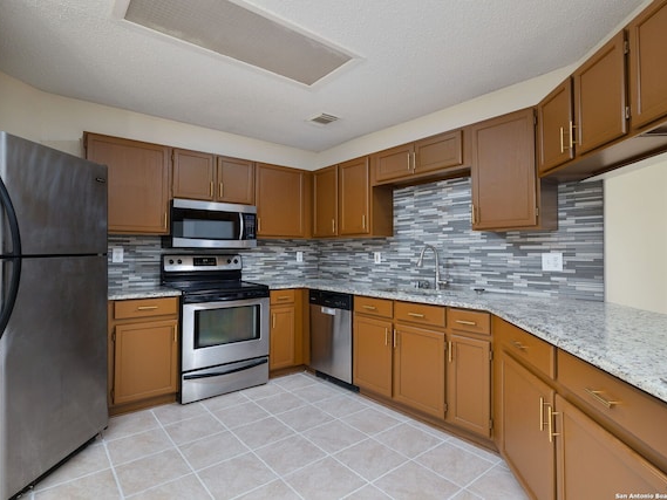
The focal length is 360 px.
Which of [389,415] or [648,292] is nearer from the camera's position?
[648,292]

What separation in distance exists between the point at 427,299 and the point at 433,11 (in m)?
1.69

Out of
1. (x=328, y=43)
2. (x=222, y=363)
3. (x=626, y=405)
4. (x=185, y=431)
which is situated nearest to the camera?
(x=626, y=405)

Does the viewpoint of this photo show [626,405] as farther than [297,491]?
No

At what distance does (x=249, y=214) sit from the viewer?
138 inches

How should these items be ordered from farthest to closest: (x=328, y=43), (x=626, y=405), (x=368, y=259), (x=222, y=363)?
(x=368, y=259)
(x=222, y=363)
(x=328, y=43)
(x=626, y=405)

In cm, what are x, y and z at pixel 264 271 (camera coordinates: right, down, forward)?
(-76, 23, 398)

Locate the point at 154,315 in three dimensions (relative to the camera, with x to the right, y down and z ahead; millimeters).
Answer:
(-1378, 506, 2810)

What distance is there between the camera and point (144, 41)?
2093mm

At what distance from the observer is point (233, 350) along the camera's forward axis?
3.14 meters

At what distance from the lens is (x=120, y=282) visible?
3.13 meters

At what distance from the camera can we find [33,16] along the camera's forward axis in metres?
1.90

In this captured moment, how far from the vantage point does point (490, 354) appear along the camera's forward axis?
2155 mm

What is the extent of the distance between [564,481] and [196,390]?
2552 mm

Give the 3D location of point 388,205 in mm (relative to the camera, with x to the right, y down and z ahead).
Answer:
(537, -431, 3483)

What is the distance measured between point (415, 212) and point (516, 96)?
1196 millimetres

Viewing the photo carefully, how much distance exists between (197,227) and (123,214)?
1.87 feet

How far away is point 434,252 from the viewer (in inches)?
120

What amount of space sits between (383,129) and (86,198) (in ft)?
8.47

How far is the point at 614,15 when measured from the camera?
1809mm

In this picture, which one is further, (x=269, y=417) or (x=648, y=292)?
(x=269, y=417)

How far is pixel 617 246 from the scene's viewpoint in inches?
79.6

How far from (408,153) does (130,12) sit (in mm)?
2064
